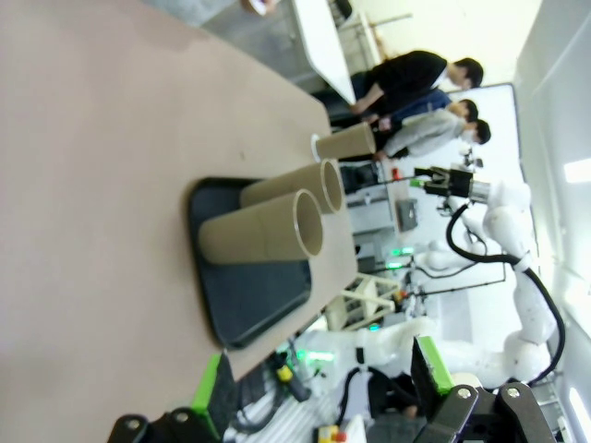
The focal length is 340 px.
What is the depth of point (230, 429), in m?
0.637
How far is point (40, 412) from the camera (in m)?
0.207
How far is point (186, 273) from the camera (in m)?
0.430
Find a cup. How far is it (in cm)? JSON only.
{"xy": [278, 230], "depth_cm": 38.9}
